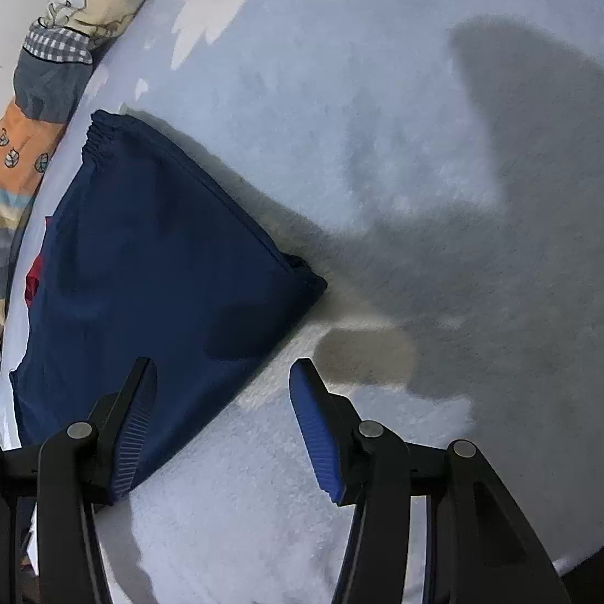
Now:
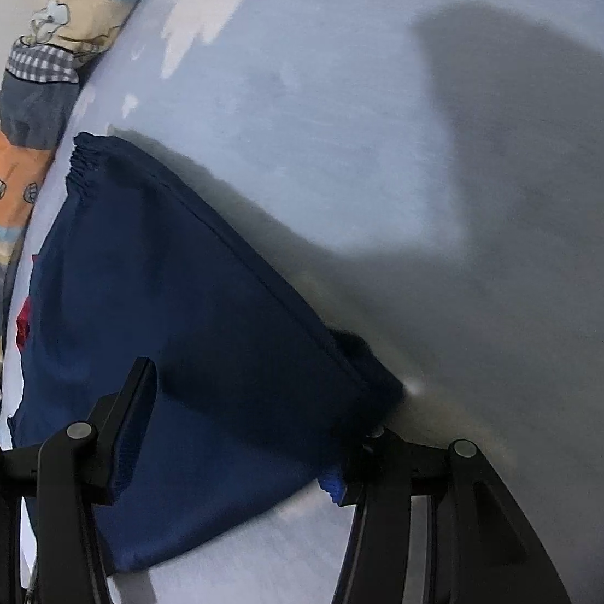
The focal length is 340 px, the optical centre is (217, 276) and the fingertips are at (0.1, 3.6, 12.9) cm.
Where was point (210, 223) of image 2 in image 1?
[217, 194]
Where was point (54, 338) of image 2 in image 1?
[70, 285]
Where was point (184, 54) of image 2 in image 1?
[191, 49]
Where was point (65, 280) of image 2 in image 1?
[80, 237]
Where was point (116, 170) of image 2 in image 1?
[131, 144]
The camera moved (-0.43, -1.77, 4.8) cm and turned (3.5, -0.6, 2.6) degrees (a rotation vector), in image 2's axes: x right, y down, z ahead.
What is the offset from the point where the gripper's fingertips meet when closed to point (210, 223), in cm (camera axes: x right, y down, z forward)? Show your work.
Match in image 1: (217, 194)
Lens distortion: too large to triangulate
Estimated depth: about 13.6 cm
Right of the camera = (x - centre x) * depth / focal length = (210 - 217) * 13.6 / 340 = -0.3 cm
Down from the camera = (y - centre y) * depth / focal length = (223 - 276) * 13.6 / 340 = -2.1 cm
From the fingertips = (right, down, depth) - fingertips = (-0.3, -2.1, 13.6) - (0.1, 3.6, 12.9) = (-0.4, -5.7, 0.7) cm
Between the fingers? no
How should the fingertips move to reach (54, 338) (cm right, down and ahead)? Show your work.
Match in image 1: (70, 285)
Lens distortion: too large to triangulate
Estimated depth: about 25.0 cm
Right of the camera: about -13.2 cm
Down from the camera: about 5.0 cm
From the fingertips = (right, down, depth) - fingertips = (-13.2, 5.0, 25.0) - (0.1, 3.6, 12.9) = (-13.3, 1.4, 12.1) cm
Between the fingers? no
